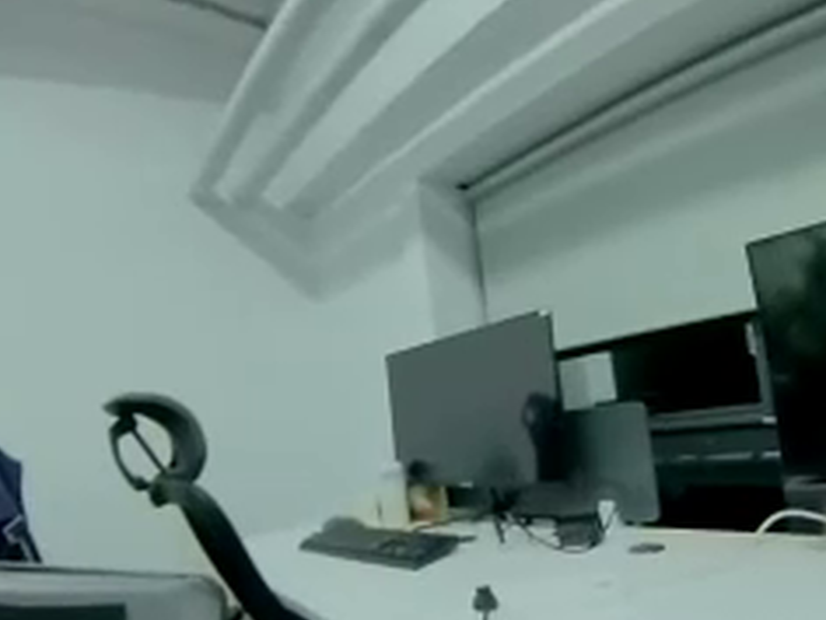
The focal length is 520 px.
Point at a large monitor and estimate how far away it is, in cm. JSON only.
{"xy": [474, 397], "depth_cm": 118.6}
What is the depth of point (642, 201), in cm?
125.6
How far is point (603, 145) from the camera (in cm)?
132.3
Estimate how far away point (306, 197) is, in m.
2.021
